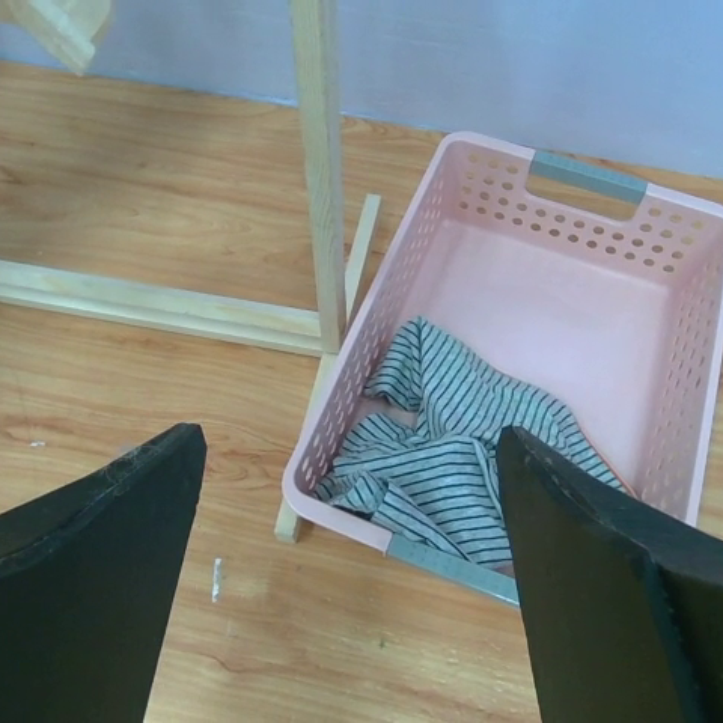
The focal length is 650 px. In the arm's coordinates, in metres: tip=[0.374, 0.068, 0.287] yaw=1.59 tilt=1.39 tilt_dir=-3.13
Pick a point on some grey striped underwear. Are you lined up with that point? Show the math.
Grey striped underwear: at (436, 508)
Going straight down, the gripper lands at: (356, 621)
Error right in the image ≈ 0.042 m
Error up in the image ≈ 0.048 m
Image right, in the arm's axes = (cos(yaw), sin(yaw)) = (cos(1.59), sin(1.59)) = (-0.019, 1.000)
Image up, in the arm's axes = (-sin(yaw), cos(yaw)) = (-1.000, -0.019)
Move = error right × image right + error up × image up = 0.042 × (-0.019, 1.000) + 0.048 × (-1.000, -0.019) = (-0.049, 0.041) m
Target = tip + move = (0.374, 0.068) + (-0.049, 0.041) = (0.325, 0.109) m
Length of the move = √((-0.049)² + 0.041²) = 0.064 m
Lined up (within 0.02 m)? 0.064 ≥ 0.02, so no
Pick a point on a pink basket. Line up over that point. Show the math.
Pink basket: at (582, 297)
Going straight down, the gripper lands at: (356, 621)
Error right in the image ≈ 0.168 m
Error up in the image ≈ 0.231 m
Image right, in the arm's axes = (cos(yaw), sin(yaw)) = (cos(1.59), sin(1.59)) = (-0.019, 1.000)
Image up, in the arm's axes = (-sin(yaw), cos(yaw)) = (-1.000, -0.019)
Move = error right × image right + error up × image up = 0.168 × (-0.019, 1.000) + 0.231 × (-1.000, -0.019) = (-0.234, 0.164) m
Target = tip + move = (0.374, 0.068) + (-0.234, 0.164) = (0.140, 0.232) m
Length of the move = √((-0.234)² + 0.164²) = 0.286 m
Lined up before the move (within 0.02 m)? 0.286 ≥ 0.02, so no
